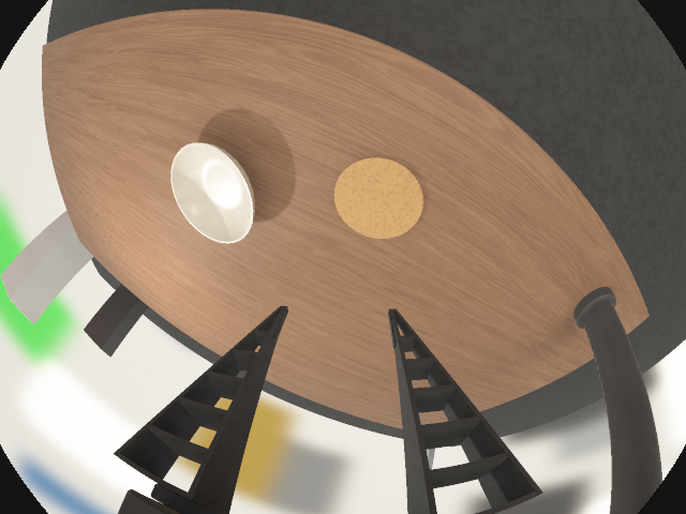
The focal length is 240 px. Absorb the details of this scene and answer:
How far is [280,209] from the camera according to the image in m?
0.314

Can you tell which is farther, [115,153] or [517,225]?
[115,153]

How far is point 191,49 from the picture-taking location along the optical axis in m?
0.185

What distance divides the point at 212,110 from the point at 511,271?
1.466ft

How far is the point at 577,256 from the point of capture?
0.737 feet

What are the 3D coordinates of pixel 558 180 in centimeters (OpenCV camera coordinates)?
(23.8, -8.5, 18.4)

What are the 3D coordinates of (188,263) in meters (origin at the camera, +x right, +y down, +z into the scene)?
(-0.351, 0.016, 0.475)

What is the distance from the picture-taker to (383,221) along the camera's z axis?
28.1 centimetres

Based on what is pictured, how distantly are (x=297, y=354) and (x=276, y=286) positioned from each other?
265mm

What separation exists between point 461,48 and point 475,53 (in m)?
0.050

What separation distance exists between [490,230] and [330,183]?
198 mm

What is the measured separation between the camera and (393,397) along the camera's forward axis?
64.0 centimetres

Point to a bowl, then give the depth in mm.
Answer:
[212, 192], 320 mm

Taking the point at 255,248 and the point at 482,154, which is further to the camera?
the point at 255,248

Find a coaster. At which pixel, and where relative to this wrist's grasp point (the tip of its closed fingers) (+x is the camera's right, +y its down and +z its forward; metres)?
(378,197), offset (0.043, -0.098, 0.124)

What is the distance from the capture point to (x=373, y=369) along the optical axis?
21.26 inches

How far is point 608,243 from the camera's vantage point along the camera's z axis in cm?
19.3

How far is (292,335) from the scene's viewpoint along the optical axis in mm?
530
